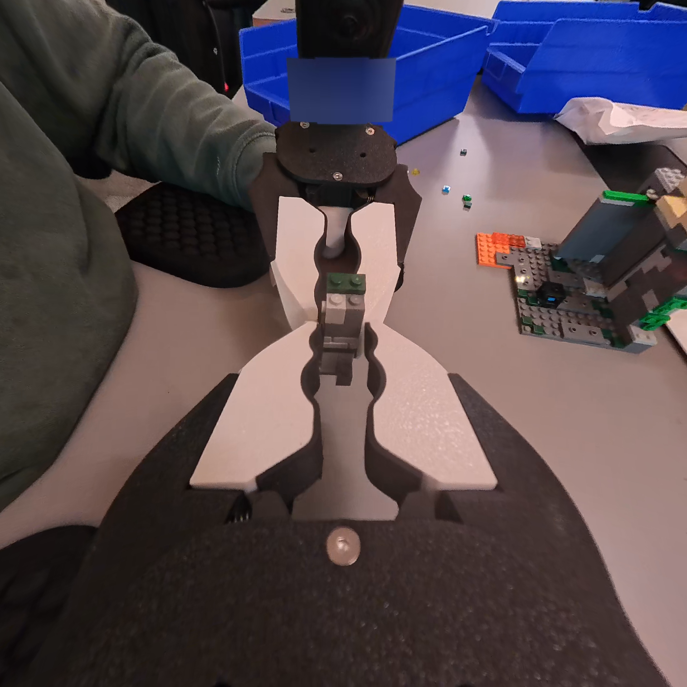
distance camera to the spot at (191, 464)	6.7 cm
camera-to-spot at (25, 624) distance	13.4 cm
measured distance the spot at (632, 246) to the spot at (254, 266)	33.4 cm
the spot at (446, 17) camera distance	42.6 cm
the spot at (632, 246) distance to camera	24.9 cm
